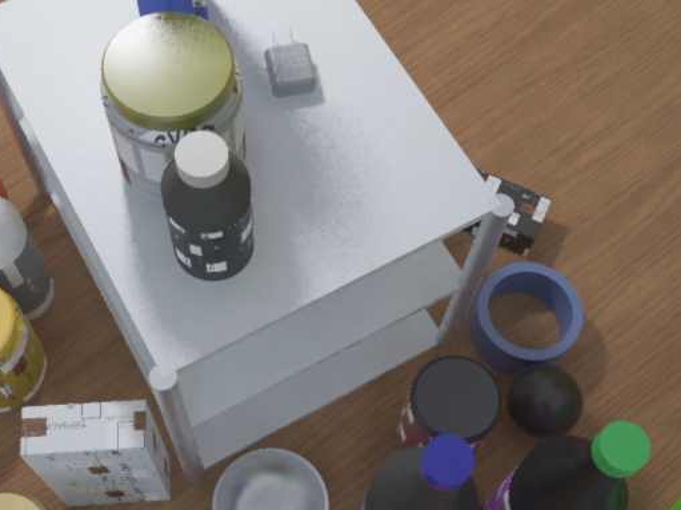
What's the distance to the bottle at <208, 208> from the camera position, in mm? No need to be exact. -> I'd estimate 587 mm.
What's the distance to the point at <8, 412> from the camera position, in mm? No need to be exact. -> I'd estimate 894 mm.
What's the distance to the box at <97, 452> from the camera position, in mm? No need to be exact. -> I'd estimate 711 mm.
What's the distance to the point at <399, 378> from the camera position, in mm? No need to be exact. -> I'd estimate 927 mm.
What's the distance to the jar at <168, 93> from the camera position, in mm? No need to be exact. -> I'd estimate 599 mm.
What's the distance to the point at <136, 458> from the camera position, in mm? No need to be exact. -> I'd estimate 736 mm.
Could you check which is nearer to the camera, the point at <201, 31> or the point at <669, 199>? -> The point at <201, 31> is closest.
